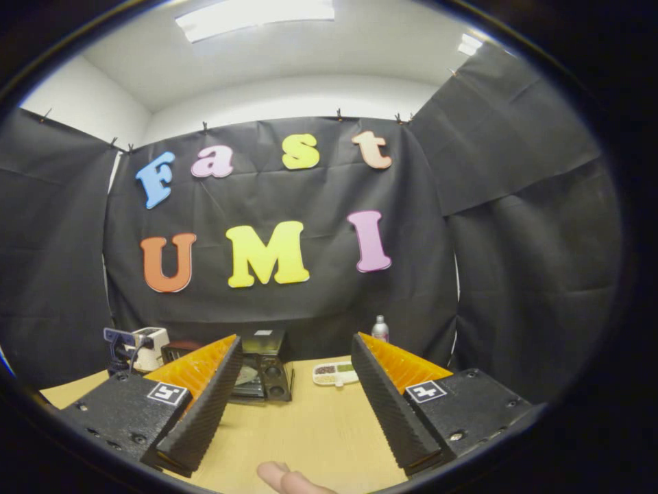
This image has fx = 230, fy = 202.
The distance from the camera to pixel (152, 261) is 80.2 centimeters.
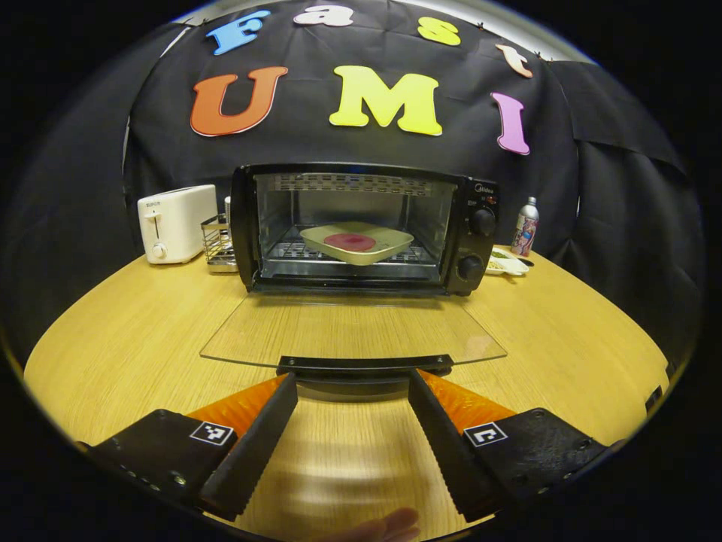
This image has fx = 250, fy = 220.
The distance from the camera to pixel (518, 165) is 60.7 centimeters.
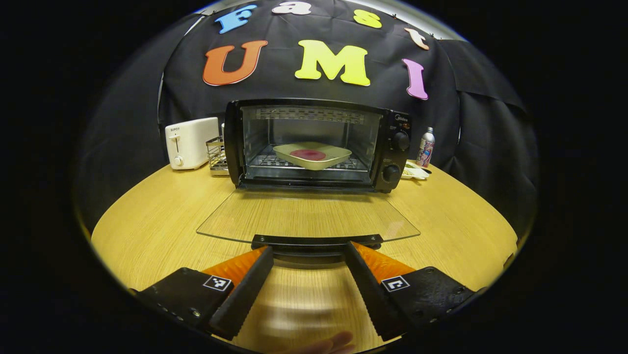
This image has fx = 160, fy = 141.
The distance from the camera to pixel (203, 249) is 14.5 centimeters.
